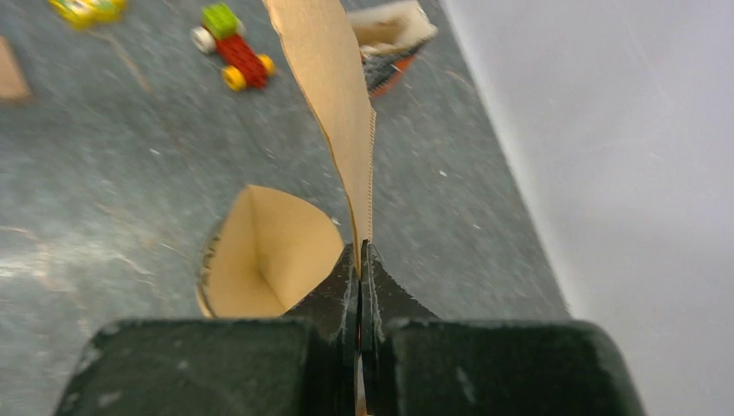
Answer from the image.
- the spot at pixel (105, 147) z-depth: 40.6 cm.
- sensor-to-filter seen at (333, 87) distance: 11.1 cm.
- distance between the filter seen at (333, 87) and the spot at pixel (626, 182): 56.8 cm.
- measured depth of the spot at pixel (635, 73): 49.8 cm.
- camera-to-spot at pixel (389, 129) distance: 57.5 cm.
